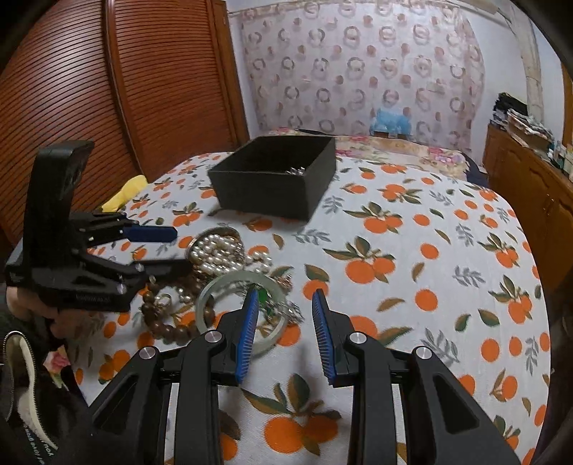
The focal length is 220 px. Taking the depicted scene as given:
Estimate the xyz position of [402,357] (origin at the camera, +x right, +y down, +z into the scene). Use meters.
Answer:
(0.046, 0.046, 0.069)

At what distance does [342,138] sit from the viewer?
128.5 cm

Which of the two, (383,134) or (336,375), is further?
(383,134)

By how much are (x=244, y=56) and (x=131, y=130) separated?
1761 mm

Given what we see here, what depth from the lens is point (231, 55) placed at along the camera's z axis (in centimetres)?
156.0

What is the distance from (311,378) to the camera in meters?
0.124

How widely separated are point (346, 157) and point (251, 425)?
0.376 meters

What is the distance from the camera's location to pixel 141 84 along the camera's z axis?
63.6cm

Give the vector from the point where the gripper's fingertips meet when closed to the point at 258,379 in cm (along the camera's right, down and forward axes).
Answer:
(-2.0, 5.7, -0.2)

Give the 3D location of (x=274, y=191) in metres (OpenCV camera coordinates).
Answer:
(-0.011, -0.052, 0.228)

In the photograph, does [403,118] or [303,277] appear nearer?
[303,277]

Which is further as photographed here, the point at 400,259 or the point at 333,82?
the point at 333,82

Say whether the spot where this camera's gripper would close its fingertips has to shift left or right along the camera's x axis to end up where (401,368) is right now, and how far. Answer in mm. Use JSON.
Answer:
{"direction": "right", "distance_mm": 42}

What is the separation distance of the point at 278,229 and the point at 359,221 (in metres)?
0.089

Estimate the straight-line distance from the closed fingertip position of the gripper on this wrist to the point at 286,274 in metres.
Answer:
0.063

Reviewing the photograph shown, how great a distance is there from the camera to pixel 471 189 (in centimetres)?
24.4

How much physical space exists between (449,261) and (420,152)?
1.222 m

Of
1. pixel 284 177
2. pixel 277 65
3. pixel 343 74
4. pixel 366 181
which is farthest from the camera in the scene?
pixel 277 65

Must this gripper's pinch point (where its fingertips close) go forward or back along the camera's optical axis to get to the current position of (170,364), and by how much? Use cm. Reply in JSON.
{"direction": "back", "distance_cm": 6.4}

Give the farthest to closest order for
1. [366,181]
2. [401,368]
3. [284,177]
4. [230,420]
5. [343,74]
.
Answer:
[343,74]
[366,181]
[284,177]
[230,420]
[401,368]

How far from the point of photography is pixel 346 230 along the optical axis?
0.221 metres

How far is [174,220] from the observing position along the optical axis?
0.942 feet

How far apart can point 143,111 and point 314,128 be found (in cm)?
168.6

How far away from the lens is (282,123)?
2098mm

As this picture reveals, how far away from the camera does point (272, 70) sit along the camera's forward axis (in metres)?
1.708

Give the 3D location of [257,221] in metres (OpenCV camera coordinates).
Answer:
(-0.032, -0.022, 0.253)

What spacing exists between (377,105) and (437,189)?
1890mm
